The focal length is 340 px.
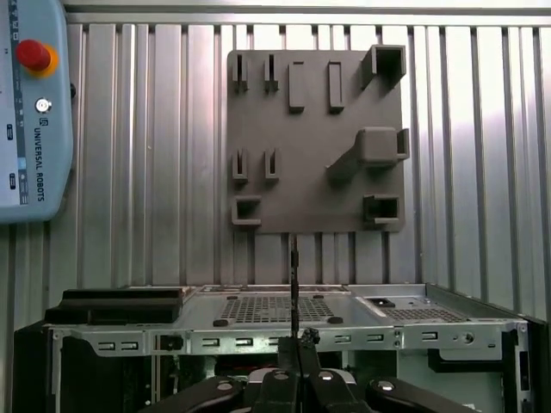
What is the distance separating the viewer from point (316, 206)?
1.305ft

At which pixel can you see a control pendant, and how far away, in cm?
[26,113], 36.4 cm

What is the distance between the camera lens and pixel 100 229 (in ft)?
1.29

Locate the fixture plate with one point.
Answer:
(310, 181)

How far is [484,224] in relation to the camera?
40.8cm

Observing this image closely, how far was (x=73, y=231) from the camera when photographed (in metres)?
0.39

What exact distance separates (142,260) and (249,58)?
26.8 centimetres

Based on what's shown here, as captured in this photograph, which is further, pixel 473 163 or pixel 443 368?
pixel 473 163

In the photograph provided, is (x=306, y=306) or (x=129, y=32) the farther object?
(x=129, y=32)

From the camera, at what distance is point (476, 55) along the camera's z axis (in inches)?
16.52

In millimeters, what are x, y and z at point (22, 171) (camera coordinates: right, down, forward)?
(-273, -43, 366)

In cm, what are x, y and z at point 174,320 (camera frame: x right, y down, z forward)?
(-7.2, 7.9, 24.5)

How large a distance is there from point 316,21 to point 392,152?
24.5 centimetres

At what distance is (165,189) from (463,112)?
372 millimetres

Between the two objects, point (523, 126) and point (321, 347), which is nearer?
point (321, 347)

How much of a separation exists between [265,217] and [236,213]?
0.153 ft

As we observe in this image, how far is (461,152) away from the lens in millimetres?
412

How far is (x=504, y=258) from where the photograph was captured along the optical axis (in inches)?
15.99

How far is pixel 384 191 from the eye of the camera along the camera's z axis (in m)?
0.40
